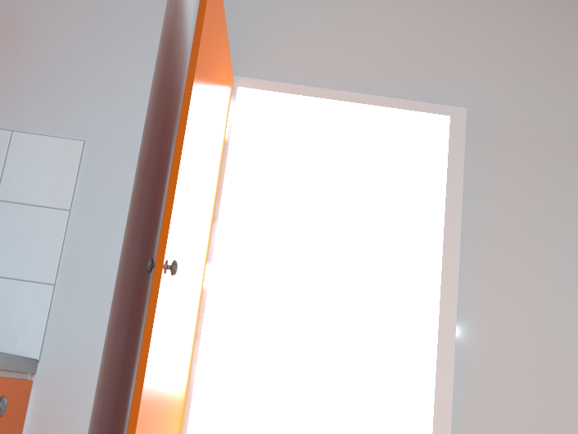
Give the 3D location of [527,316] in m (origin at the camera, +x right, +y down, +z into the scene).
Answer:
(0.88, 0.37, 2.78)

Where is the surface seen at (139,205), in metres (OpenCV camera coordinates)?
(-0.41, -0.03, 1.98)

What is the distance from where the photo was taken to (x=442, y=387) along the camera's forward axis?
105 inches

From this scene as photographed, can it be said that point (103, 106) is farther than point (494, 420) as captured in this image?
No

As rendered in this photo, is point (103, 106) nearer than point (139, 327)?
Yes

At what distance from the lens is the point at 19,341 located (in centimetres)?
168

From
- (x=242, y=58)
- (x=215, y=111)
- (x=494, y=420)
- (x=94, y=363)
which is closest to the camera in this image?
(x=94, y=363)

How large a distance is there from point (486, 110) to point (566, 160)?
0.36m

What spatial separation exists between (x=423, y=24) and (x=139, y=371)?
6.53 ft

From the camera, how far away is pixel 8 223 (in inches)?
68.6

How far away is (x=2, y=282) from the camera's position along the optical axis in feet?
5.61

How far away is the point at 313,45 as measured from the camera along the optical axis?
2.96 meters

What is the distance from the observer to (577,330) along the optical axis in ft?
9.16

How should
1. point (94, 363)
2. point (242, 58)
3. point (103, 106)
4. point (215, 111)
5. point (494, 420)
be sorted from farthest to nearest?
point (242, 58)
point (494, 420)
point (215, 111)
point (103, 106)
point (94, 363)

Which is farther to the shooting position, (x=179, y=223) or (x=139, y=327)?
(x=139, y=327)

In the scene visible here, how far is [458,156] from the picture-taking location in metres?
2.87

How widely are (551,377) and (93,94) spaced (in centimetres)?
193

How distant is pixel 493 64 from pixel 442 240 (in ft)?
2.59

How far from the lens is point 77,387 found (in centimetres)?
168

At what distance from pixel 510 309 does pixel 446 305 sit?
249 millimetres

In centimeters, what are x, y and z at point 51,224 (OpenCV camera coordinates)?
(-59, 2, 175)

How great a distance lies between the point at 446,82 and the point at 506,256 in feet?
2.41

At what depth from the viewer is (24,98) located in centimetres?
183
